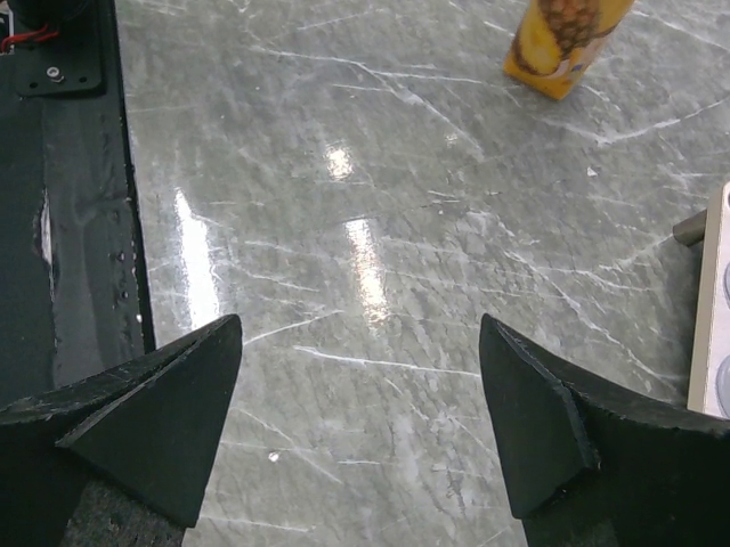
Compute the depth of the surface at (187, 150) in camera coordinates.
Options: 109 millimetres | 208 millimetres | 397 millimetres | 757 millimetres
397 millimetres

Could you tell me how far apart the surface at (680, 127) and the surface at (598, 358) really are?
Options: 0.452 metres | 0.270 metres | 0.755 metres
0.270 metres

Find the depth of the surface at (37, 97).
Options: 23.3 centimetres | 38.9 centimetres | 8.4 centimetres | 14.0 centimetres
38.9 centimetres

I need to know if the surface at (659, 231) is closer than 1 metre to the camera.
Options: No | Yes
Yes

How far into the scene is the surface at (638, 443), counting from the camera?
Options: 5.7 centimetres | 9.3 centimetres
5.7 centimetres

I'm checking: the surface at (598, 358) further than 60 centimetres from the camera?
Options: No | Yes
No

